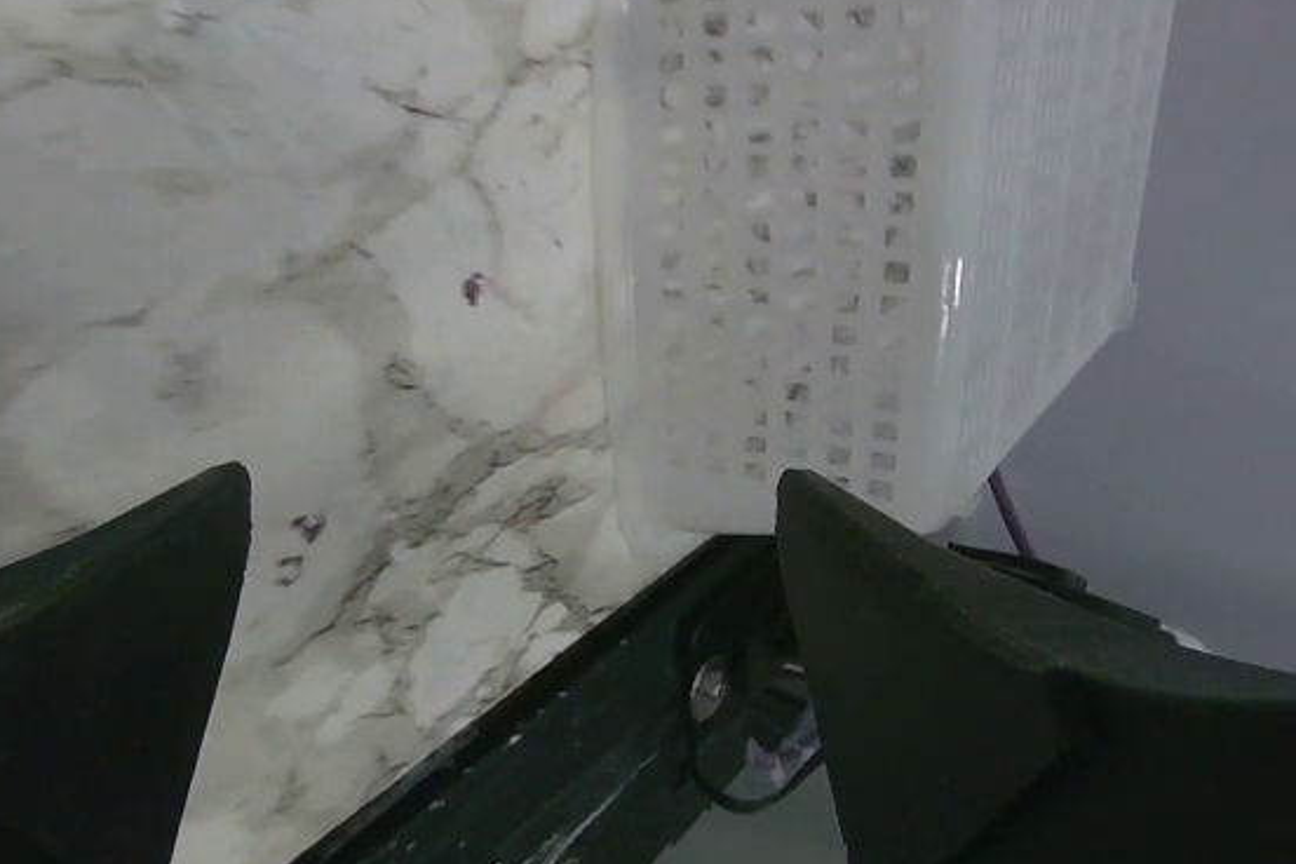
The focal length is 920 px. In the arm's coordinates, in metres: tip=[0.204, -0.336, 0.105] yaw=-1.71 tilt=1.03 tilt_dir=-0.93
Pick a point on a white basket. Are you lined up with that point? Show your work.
White basket: at (881, 73)
Spot straight below the gripper: (211, 398)
Offset right in the picture: about 0.163 m
Offset up in the picture: about 0.075 m
Picture right, in the arm's axes = (cos(yaw), sin(yaw)) = (cos(-1.71), sin(-1.71)) = (-0.139, -0.990)
Picture up, in the arm's axes = (-sin(yaw), cos(yaw)) = (0.990, -0.139)
Move = offset right * picture right + offset up * picture up = 0.163 * (-0.139, -0.990) + 0.075 * (0.990, -0.139) = (0.052, -0.172) m
New position = tip + move = (0.204, -0.336) + (0.052, -0.172) = (0.256, -0.508) m
Length of the move = sqrt(0.052^2 + (-0.172)^2) = 0.180 m
Lined up (within 0.02 m)? 0.180 >= 0.02, so no
